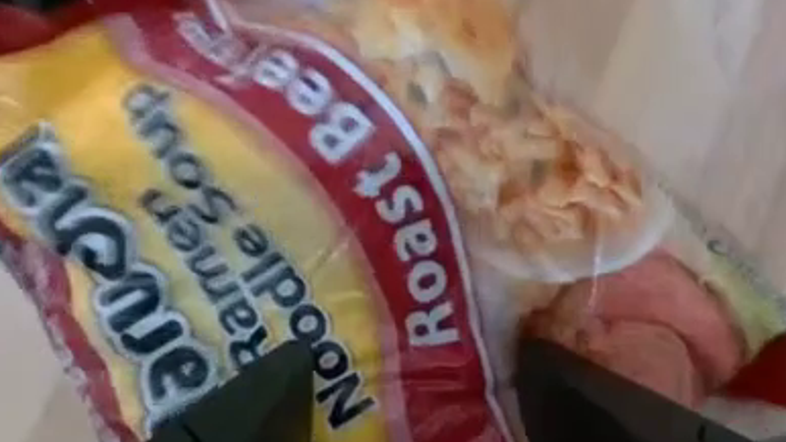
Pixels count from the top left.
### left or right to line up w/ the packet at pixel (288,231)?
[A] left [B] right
[A] left

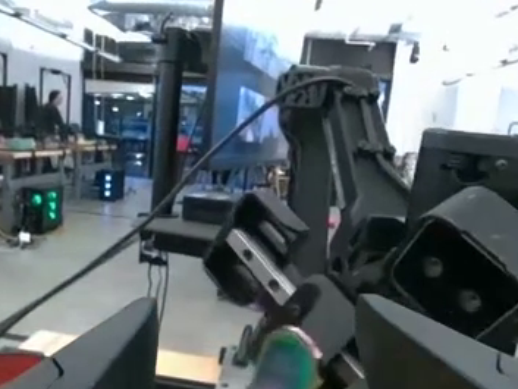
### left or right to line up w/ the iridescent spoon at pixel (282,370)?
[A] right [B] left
[A] right

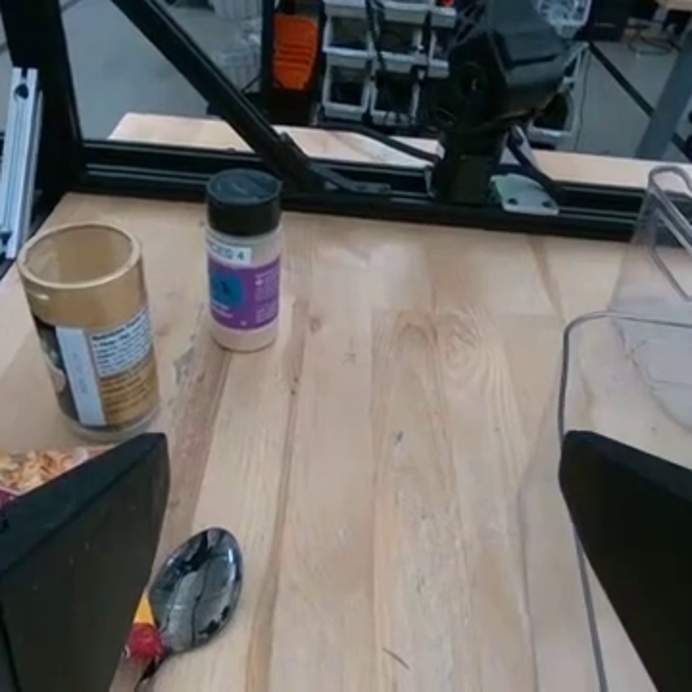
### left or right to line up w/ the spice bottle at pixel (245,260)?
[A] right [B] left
[B] left

